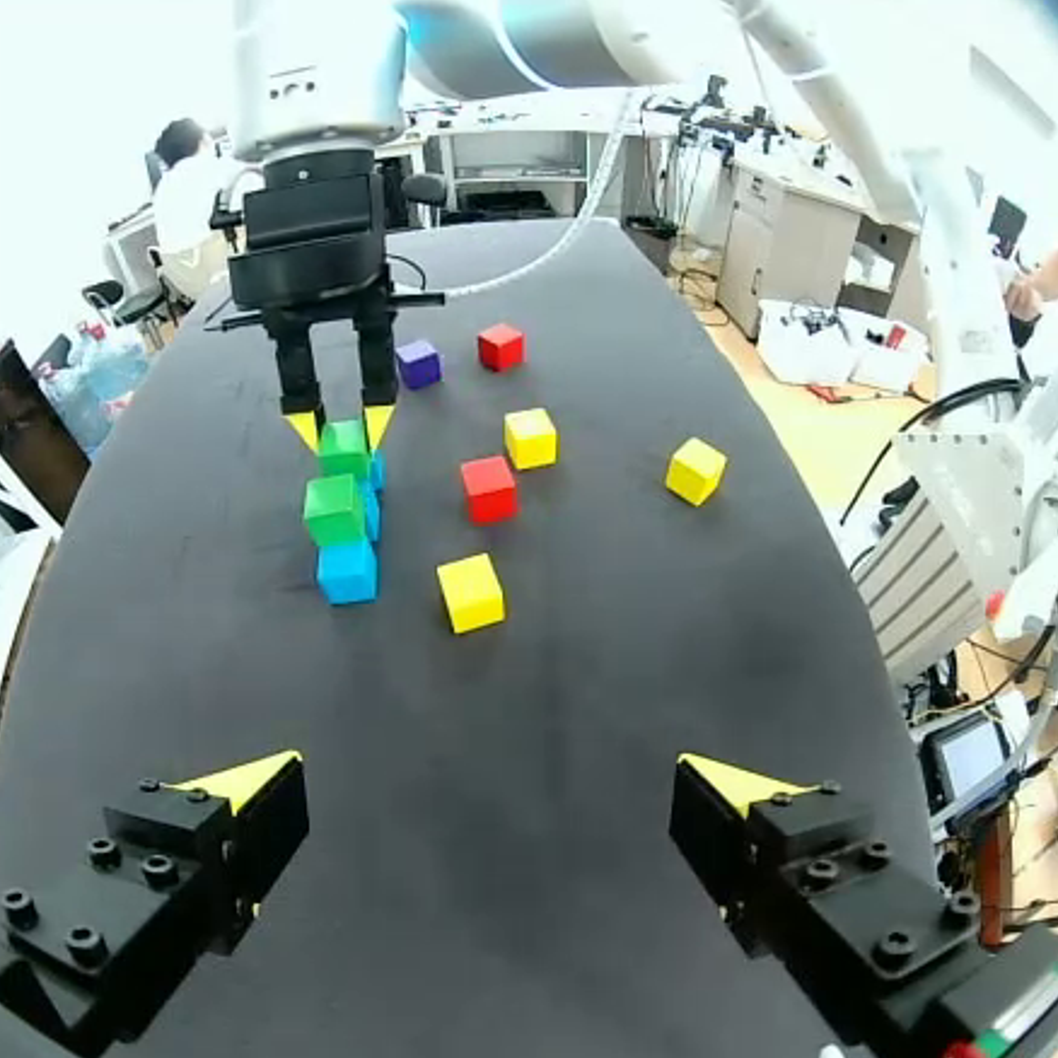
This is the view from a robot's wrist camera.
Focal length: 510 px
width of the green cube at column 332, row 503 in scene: 3.6 centimeters
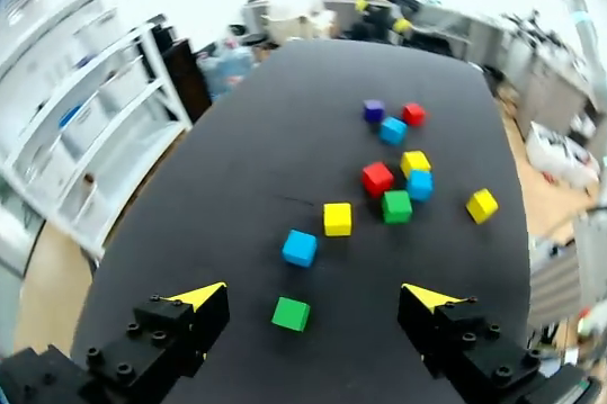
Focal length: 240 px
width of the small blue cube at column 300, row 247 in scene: 3.5 centimeters
